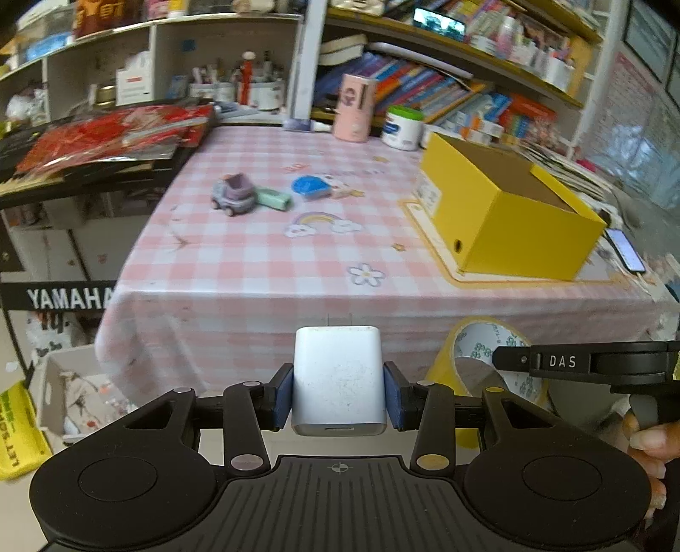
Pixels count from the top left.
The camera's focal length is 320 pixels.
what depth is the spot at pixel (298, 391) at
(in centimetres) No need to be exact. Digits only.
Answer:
14
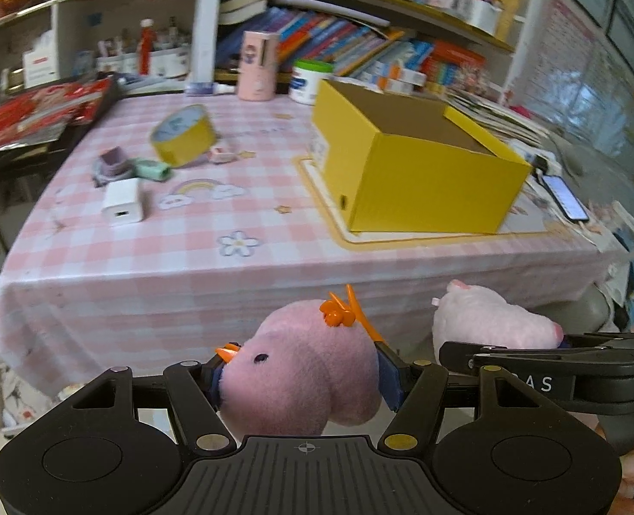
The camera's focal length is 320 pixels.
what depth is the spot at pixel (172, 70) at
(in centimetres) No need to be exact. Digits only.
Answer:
76
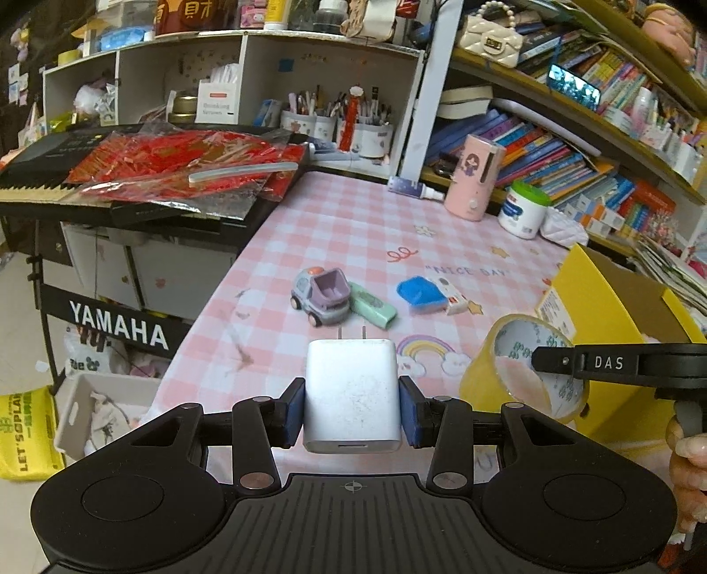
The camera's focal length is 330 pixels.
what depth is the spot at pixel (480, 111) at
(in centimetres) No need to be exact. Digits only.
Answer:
60
